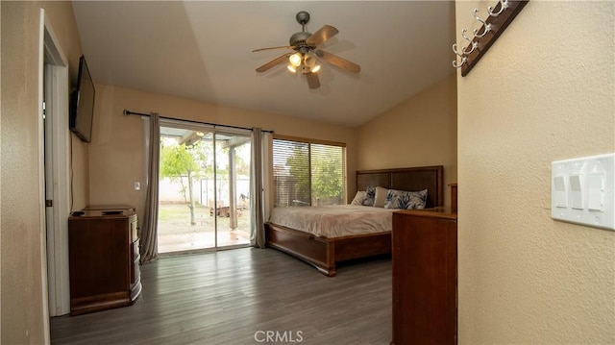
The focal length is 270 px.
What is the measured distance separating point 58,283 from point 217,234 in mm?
2417

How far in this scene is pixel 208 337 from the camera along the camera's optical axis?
6.47 feet

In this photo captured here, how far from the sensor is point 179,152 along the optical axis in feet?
14.5

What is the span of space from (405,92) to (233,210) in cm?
377

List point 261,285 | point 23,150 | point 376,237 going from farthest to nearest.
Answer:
point 376,237 > point 261,285 > point 23,150

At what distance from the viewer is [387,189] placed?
528 cm

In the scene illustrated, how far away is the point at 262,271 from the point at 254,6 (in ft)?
9.80

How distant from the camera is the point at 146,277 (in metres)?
3.26

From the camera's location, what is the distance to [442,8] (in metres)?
3.02

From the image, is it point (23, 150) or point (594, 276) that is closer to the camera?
point (594, 276)

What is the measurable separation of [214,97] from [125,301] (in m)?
3.04

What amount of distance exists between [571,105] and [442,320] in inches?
51.4

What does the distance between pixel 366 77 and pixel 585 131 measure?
13.6ft

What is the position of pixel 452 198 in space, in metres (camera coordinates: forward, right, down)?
(1.67, 0.88, 0.16)

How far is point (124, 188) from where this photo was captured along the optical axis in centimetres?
387

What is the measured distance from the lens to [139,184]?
3979 mm

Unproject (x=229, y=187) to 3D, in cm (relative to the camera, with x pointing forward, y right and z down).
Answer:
(482, -138, 27)

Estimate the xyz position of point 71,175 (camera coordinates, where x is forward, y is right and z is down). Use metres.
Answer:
(2.58, -2.22, 0.03)

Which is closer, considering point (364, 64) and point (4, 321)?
point (4, 321)

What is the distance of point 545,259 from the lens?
615 mm

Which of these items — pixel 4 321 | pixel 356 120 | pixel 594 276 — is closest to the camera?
pixel 594 276

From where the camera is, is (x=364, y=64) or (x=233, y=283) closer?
(x=233, y=283)

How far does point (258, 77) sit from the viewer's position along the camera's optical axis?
4.01 meters
